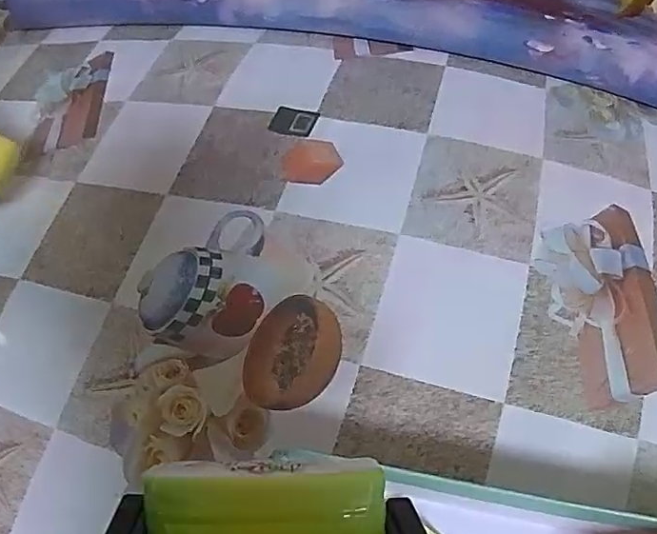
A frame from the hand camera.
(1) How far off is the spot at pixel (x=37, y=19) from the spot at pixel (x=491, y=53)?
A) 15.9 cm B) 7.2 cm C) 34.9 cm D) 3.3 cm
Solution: C
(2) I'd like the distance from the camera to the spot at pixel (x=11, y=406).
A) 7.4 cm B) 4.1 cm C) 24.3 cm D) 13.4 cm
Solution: C
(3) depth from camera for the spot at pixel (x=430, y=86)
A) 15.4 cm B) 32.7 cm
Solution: B
